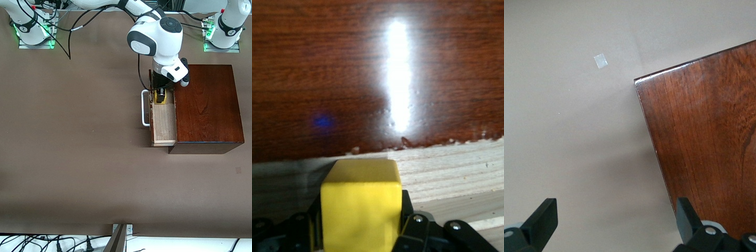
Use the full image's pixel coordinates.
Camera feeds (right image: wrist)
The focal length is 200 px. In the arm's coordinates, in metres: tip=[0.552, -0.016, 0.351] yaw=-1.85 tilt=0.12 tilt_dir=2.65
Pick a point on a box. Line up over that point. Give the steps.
Box: at (722, 136)
Where the gripper would land: (629, 124)
Offset right in the image: about 0.145 m
Offset up in the image: about 0.018 m (measured in the arm's xy plane; from this camera angle, the point appears below the landing spot)
Image right, in the arm's axes = (cos(yaw), sin(yaw)) = (cos(-1.85), sin(-1.85)) = (-0.276, -0.961)
Image up, in the arm's axes = (-sin(yaw), cos(yaw)) = (0.961, -0.276)
Move = offset right * image right + offset up * image up = 0.145 * (-0.276, -0.961) + 0.018 * (0.961, -0.276) = (-0.023, -0.144) m
New position = tip + move = (0.552, -0.016) + (-0.023, -0.144) = (0.529, -0.160) m
Distance to move = sqrt((-0.023)^2 + (-0.144)^2) = 0.146 m
Lined up before the move (within 0.02 m)? 0.146 >= 0.02, so no
